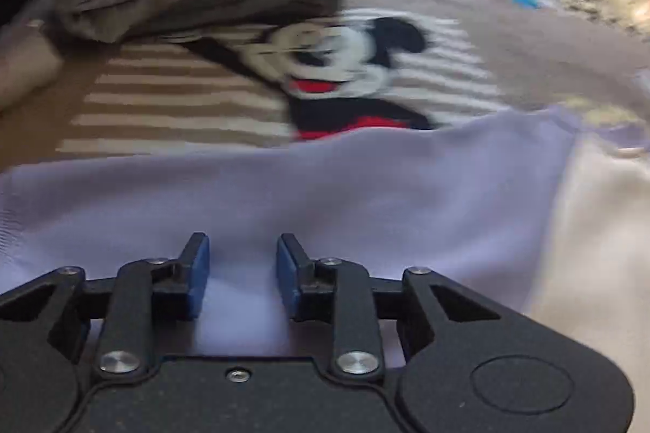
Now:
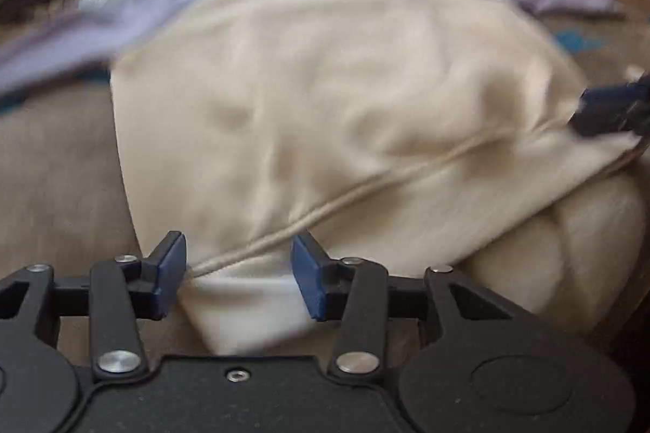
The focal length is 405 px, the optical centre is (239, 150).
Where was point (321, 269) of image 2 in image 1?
on the gripper
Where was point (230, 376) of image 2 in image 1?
on the gripper
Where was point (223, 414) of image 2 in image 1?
on the gripper
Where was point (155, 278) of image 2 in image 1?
on the gripper
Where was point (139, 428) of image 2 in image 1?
on the gripper
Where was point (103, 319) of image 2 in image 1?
on the gripper
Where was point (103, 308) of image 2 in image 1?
on the gripper
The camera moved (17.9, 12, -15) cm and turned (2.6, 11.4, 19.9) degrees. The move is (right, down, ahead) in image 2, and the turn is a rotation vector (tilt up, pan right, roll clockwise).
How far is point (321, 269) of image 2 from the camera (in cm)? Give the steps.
In image 1: it moves with the camera, so can't triangulate
Estimated depth ≈ 10.2 cm
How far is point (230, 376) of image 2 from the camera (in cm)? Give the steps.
In image 1: it moves with the camera, so can't triangulate
Estimated depth ≈ 5.8 cm
